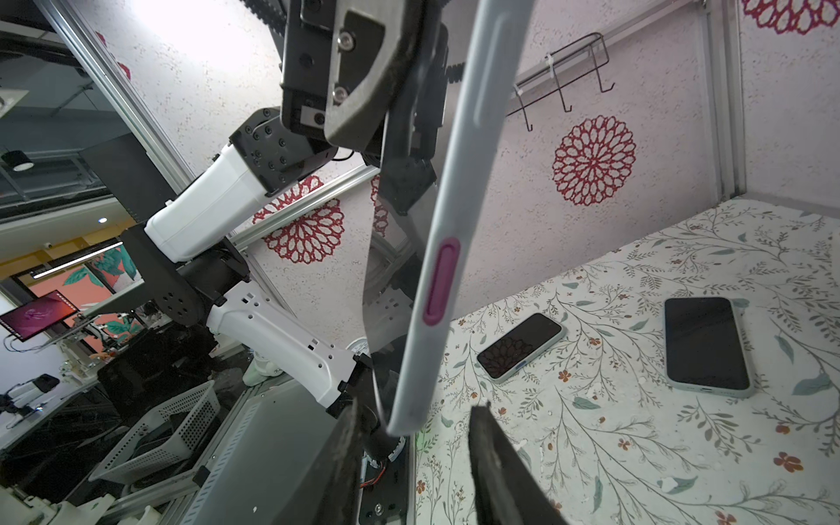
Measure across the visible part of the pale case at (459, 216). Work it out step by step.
True size ≈ 1.1 cm
Endpoints: (434, 210), (478, 221)
Size in the image = √((478 − 434)² + (221 − 210)²) = 45 px
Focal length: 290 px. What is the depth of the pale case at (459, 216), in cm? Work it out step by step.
Depth = focal length × true size / size in the image = 290 × 1.1 / 45 = 7.1 cm
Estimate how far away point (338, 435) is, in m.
0.08
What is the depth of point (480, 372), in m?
0.52
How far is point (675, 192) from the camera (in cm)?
64.5
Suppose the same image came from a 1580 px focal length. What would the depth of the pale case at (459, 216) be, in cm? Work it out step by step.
Depth = focal length × true size / size in the image = 1580 × 1.1 / 45 = 38.6 cm
